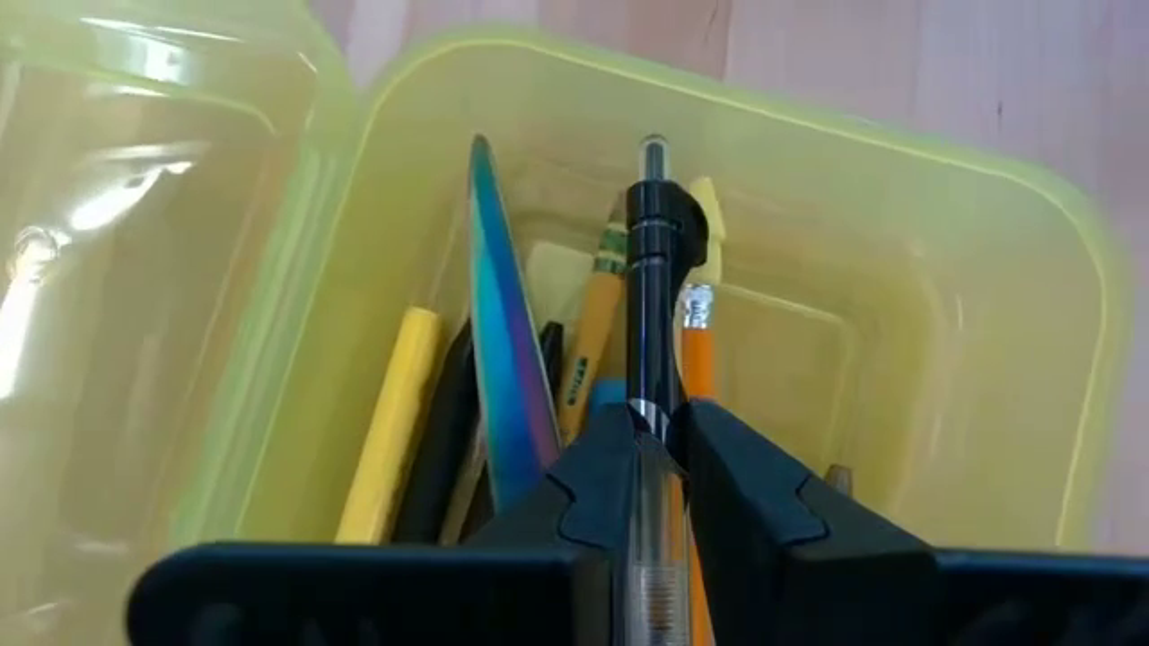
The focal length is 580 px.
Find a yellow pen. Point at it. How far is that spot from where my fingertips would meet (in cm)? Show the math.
Where the fingertips would meet: at (633, 429), depth ≈ 11.0 cm
Yellow pen: at (390, 422), depth ≈ 13.2 cm
Forward = object depth - fingertip depth = 13.2 - 11.0 = 2.2 cm
Right of the fingertips ≈ -5.3 cm
Down from the fingertips ≈ 0.2 cm
Straight-line distance = sqrt(forward^2 + right^2 + down^2) = sqrt(2.2^2 + (-5.3)^2 + 0.2^2) = 5.7 cm
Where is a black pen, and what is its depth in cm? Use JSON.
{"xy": [647, 253], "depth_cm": 11.2}
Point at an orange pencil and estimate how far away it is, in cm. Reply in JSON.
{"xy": [699, 350], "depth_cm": 13.1}
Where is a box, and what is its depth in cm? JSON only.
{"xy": [898, 171], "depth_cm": 14.5}
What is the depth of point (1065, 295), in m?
0.142
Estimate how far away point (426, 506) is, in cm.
13.0
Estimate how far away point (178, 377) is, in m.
0.138
